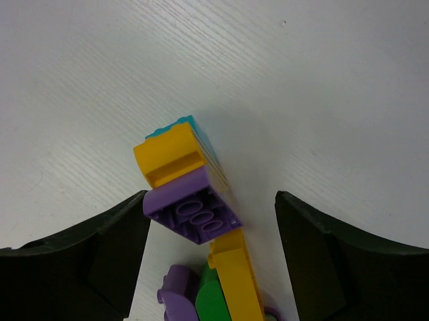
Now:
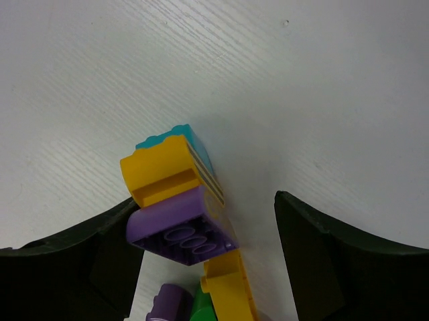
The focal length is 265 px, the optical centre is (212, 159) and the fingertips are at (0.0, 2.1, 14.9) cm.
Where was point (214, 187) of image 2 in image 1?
[218, 170]
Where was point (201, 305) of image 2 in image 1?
[208, 279]
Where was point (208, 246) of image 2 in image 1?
[215, 223]
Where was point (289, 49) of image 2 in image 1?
[287, 47]
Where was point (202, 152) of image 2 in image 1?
[206, 142]
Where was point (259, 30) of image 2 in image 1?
[259, 30]
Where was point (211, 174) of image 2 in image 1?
[215, 161]
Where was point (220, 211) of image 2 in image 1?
[225, 190]
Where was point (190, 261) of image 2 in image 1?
[200, 238]
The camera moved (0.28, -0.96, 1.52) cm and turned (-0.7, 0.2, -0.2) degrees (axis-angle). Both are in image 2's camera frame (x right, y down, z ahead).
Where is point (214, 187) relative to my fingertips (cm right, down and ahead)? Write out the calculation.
In image 1: (218, 170)
Lens distortion: small
Without the rotation = (218, 170) rotated by (0.7, -0.2, 0.2) degrees = (217, 167)
Parallax in y = 167 - 187 = -20 px
Pixels from centre = 167 - 159 = 8 px
Depth = (focal length · move down - pixels from centre · move ahead) / parallax = (265 · (-0.96) - 8 · 1.52) / (-20) = (-254.4 - 12.16) / (-20) = -266.56 / (-20) = 13.3 cm
Right of the camera = (x - centre x) · depth / focal length = (214 - 212) · 13.3 / 265 = 0.1 cm
Down from the camera = (y - centre y) · depth / focal length = (187 - 159) · 13.3 / 265 = 1.4 cm
Offset = (right, down, depth) - fingertips = (0.1, 1.4, 13.3) - (0.0, 2.1, 14.9) = (0.1, -0.7, -1.6) cm
If I closed now, would that point be between the fingertips? maybe
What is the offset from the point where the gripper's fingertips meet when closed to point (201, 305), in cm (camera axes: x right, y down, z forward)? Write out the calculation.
In image 1: (208, 279)
Lens distortion: small
Without the rotation = (208, 279) rotated by (0.7, -0.2, 0.2) degrees = (207, 275)
Parallax in y = 275 - 305 = -30 px
Pixels from centre = 275 - 159 = 116 px
Depth = (focal length · move down - pixels from centre · move ahead) / parallax = (265 · (-0.96) - 116 · 1.52) / (-30) = (-254.4 - 176.32) / (-30) = -430.72 / (-30) = 14.4 cm
Right of the camera = (x - centre x) · depth / focal length = (201 - 212) · 14.4 / 265 = -0.6 cm
Down from the camera = (y - centre y) · depth / focal length = (305 - 159) · 14.4 / 265 = 7.9 cm
Offset = (right, down, depth) - fingertips = (-0.6, 7.9, 14.4) - (0.0, 2.1, 14.9) = (-0.6, 5.8, -0.5) cm
If I closed now, would that point be between the fingertips? no
